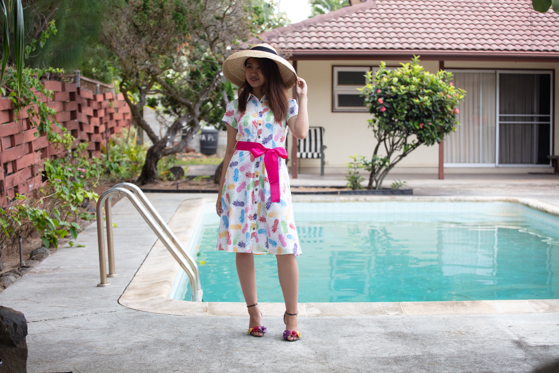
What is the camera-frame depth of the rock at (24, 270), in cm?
368.0
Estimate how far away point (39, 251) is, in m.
4.10
